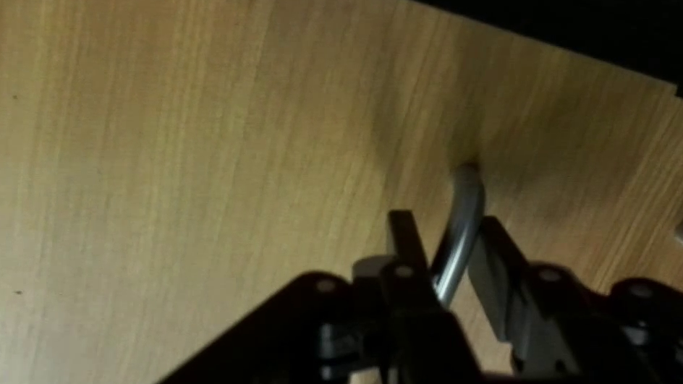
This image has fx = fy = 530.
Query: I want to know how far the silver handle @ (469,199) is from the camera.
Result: 16.1 cm.
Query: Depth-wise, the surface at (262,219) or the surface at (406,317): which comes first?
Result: The surface at (406,317).
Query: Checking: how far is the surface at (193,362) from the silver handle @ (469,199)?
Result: 9.7 cm.
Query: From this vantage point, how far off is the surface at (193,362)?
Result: 9.5 cm.
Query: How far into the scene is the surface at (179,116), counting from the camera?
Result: 16.7 cm.
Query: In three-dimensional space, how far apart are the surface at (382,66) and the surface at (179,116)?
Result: 6.5 cm.
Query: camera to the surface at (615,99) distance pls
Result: 17.0 cm.
